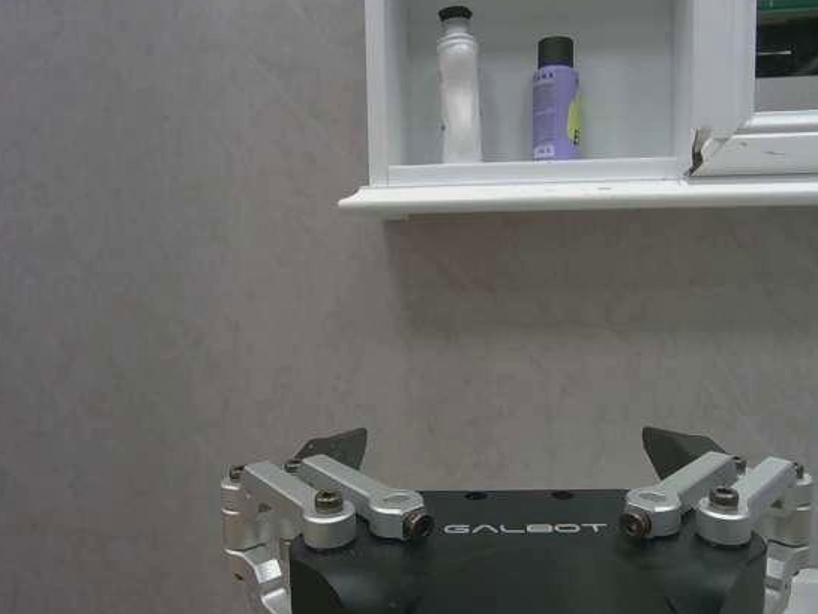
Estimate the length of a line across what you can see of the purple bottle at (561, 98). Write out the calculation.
True size ≈ 4.4 cm
Edges: (532, 98), (578, 98)
Size in pixels = 578 − 532 = 46 px
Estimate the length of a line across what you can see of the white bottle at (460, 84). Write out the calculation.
True size ≈ 3.6 cm
Edges: (440, 85), (479, 84)
Size in pixels = √((479 − 440)² + (85 − 84)²) = 39 px
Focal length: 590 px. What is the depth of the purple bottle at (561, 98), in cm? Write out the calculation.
Distance from the camera = focal length × true size / size in pixels = 590 × 4.4 / 46 = 56.4 cm
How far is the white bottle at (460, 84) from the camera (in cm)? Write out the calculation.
Distance from the camera = focal length × true size / size in pixels = 590 × 3.6 / 39 = 54.5 cm
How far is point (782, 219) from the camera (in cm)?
58.1
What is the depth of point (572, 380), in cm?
62.4
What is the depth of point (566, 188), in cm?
49.4
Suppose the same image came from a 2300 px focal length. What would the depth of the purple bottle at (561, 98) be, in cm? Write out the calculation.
Distance from the camera = focal length × true size / size in pixels = 2300 × 4.4 / 46 = 220.0 cm
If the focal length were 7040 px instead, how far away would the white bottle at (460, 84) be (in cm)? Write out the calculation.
Distance from the camera = focal length × true size / size in pixels = 7040 × 3.6 / 39 = 649.8 cm
